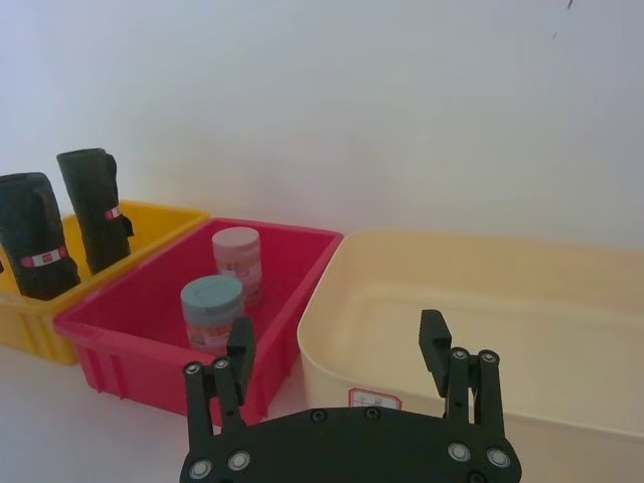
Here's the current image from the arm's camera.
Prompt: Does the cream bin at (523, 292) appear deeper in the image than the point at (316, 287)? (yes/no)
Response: yes

